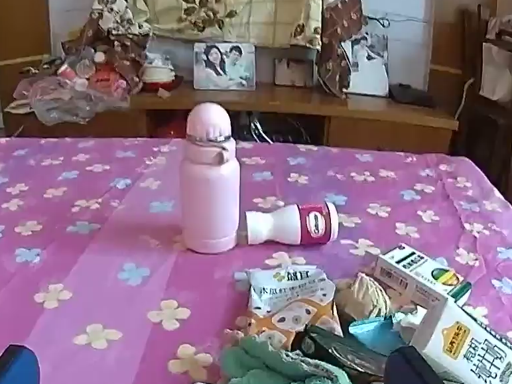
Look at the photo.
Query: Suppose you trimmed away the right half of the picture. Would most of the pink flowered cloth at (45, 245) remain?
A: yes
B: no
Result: A
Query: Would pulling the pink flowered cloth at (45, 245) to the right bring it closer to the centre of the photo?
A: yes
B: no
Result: A
